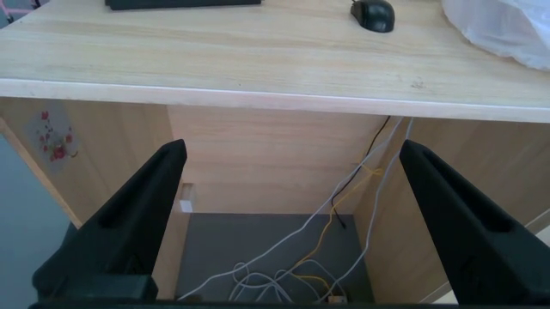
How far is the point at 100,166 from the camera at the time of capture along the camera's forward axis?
47.5 cm

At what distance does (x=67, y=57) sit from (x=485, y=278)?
0.366 metres

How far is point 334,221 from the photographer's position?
123.5cm

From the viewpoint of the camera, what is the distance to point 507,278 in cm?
7.2

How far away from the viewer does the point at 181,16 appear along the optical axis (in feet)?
1.202

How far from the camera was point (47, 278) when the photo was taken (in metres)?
0.067

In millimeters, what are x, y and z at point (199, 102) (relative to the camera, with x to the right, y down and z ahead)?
(-70, -56, 270)

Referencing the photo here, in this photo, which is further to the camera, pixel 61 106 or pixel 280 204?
pixel 280 204

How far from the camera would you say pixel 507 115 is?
0.984ft

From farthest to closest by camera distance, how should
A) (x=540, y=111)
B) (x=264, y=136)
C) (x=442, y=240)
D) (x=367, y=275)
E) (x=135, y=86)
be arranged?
(x=367, y=275), (x=264, y=136), (x=540, y=111), (x=135, y=86), (x=442, y=240)

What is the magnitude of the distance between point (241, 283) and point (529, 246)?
1077 millimetres

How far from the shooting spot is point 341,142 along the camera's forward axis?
95.9 cm

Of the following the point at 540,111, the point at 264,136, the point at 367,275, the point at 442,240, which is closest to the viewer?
the point at 442,240

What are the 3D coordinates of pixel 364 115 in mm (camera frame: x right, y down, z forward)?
(287, -142, 882)

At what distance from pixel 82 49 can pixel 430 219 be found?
35.2 centimetres

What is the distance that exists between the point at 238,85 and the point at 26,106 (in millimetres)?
260

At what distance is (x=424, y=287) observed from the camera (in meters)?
0.776

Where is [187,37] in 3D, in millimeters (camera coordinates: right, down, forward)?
(-100, -145, 330)

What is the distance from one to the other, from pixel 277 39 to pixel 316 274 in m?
0.970

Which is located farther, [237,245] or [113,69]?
[237,245]

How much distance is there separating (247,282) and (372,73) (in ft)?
3.097

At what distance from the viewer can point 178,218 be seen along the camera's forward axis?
3.362 ft

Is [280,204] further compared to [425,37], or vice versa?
[280,204]
